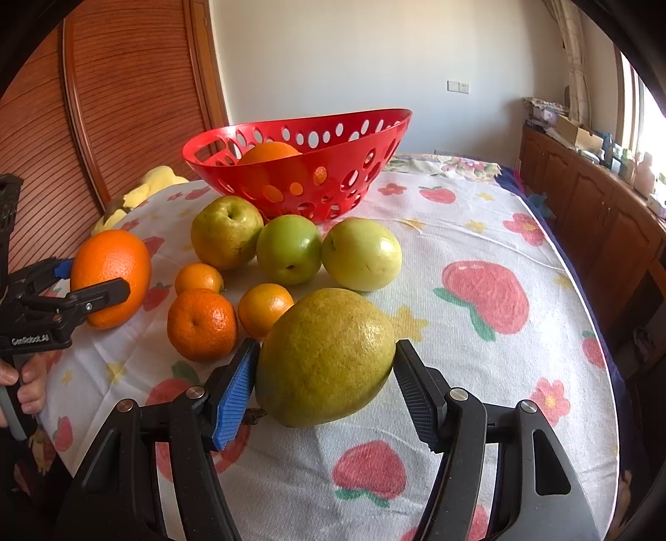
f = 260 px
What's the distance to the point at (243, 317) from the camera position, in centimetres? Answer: about 14.6 centimetres
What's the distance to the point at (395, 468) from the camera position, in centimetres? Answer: about 9.4 centimetres
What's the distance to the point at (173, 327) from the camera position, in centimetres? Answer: about 12.5 centimetres
